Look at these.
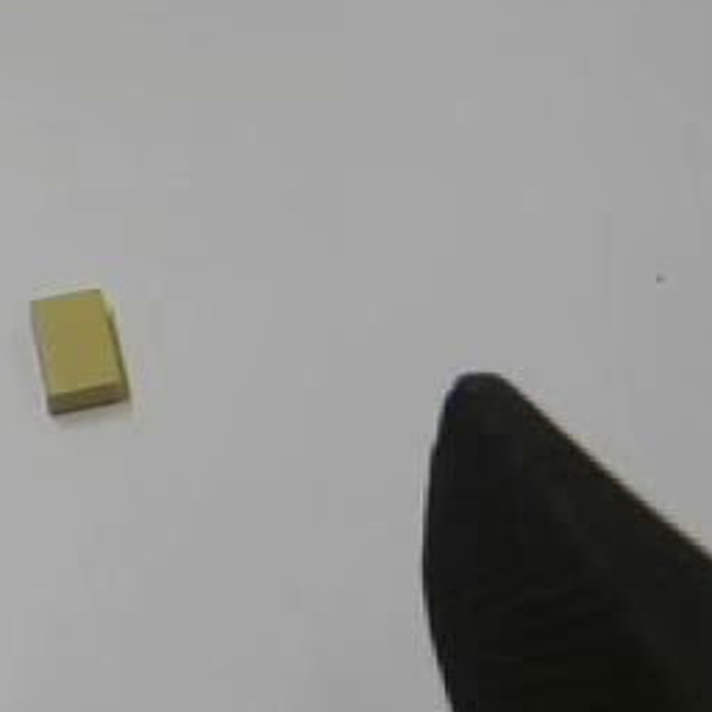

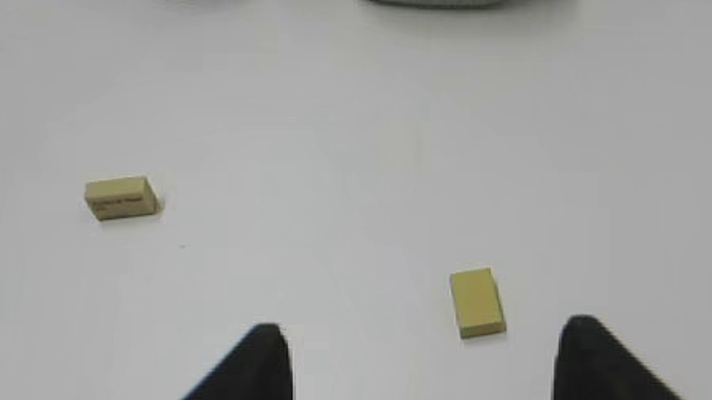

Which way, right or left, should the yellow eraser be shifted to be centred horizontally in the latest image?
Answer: left
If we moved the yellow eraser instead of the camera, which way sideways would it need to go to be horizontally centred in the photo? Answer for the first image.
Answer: right
